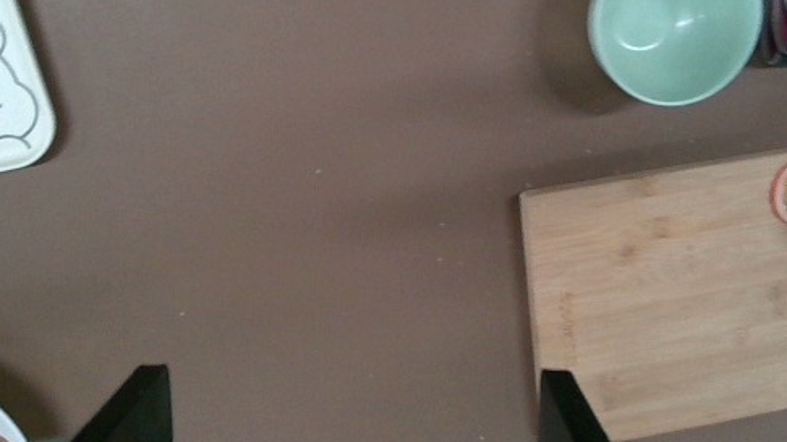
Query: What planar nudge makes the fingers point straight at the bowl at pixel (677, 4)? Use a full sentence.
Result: Centering the claw on the bowl at pixel (677, 4) means moving it 0.217 m to the right and 0.137 m up.
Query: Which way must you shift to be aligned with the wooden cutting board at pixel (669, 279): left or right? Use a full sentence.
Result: Compared with the jaws, the wooden cutting board is off to the right.
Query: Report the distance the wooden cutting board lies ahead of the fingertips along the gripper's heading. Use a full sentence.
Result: Along the tool axis, the wooden cutting board sits beyond the tool tip by 0.340 m.
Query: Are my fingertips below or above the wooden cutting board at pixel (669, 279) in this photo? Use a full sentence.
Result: The fingertips appear below the wooden cutting board at pixel (669, 279) in the photo.
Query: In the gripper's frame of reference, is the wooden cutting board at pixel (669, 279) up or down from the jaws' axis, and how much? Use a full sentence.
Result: The up/down move of the end effector in its own frame that lines it up with the wooden cutting board at pixel (669, 279) is 0.081 m down.
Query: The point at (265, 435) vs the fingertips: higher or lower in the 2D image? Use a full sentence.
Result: The point at (265, 435) is lower in the 2D image.
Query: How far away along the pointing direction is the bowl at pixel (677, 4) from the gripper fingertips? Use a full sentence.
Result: Ignoring sideways offset, the bowl at pixel (677, 4) is ahead of the fingertips along the gripper's pointing direction by 0.311 m.
